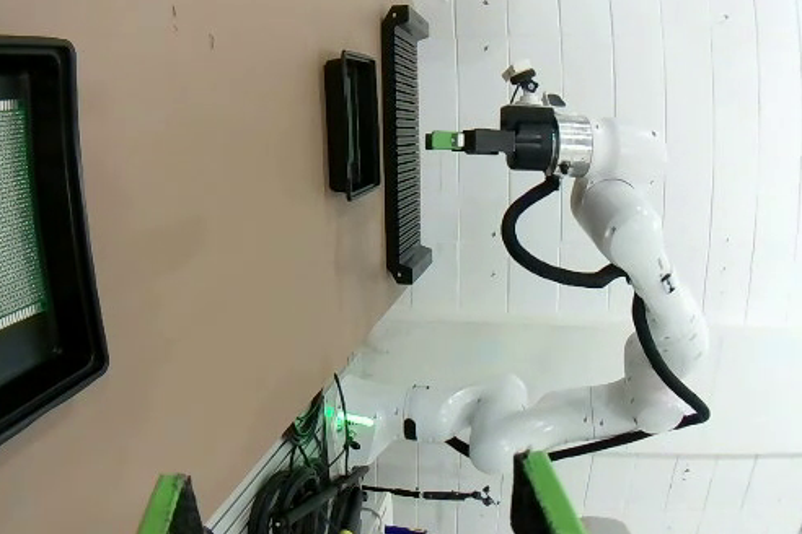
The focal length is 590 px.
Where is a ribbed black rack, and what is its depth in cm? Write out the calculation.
Pixel: (403, 26)
Endpoints: (404, 5), (408, 283)
Span in pixels = √((408 - 404)² + (283 - 5)²) = 278 px
True span ≈ 47.6 cm
Distance from the camera = focal length · true span / span in pixels = 590 · 47.6 / 278 = 101.0 cm
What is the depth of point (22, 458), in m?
0.283
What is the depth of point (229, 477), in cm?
51.8
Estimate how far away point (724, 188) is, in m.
1.862
